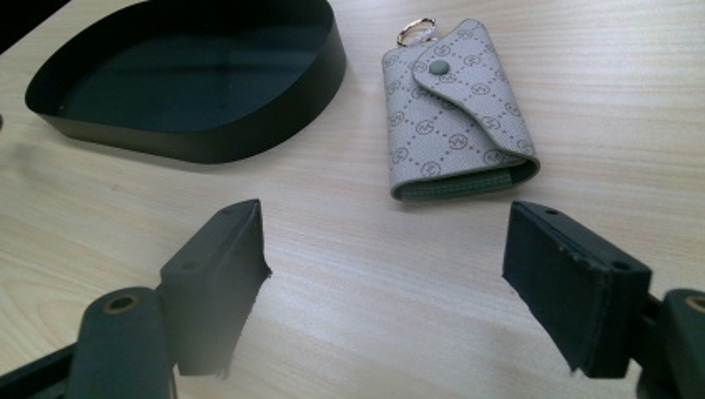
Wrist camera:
From this photo, how wide is the grey monogram key pouch? Reply in plain English. Around 2.4 in across.
how far away is the grey monogram key pouch from the camera in this shot
Reply in plain English. Maybe 6.4 in.
